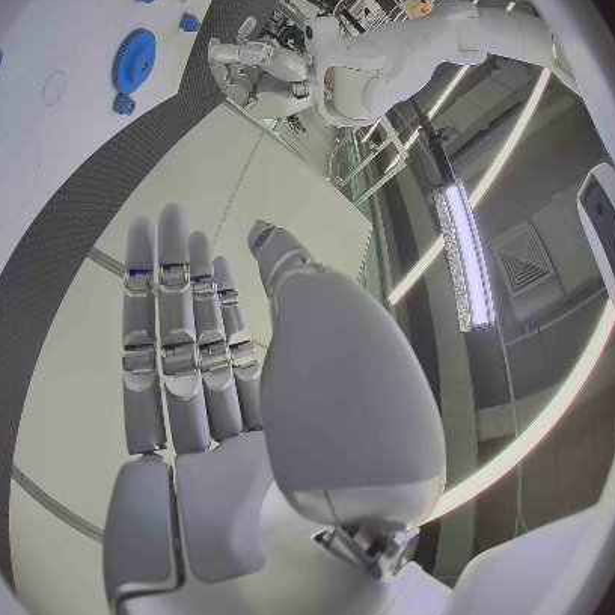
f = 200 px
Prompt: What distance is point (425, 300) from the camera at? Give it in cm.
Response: I'd say 216.6 centimeters.

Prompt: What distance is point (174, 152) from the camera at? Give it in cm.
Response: I'd say 86.5 centimeters.

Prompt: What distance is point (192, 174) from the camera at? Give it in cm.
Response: I'd say 94.0 centimeters.

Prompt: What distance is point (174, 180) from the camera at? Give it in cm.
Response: I'd say 89.7 centimeters.

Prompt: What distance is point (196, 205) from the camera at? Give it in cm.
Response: I'd say 98.8 centimeters.

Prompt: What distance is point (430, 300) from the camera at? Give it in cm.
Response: I'd say 212.6 centimeters.

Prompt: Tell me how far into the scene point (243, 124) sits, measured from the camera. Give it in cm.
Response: Roughly 99.5 centimeters.

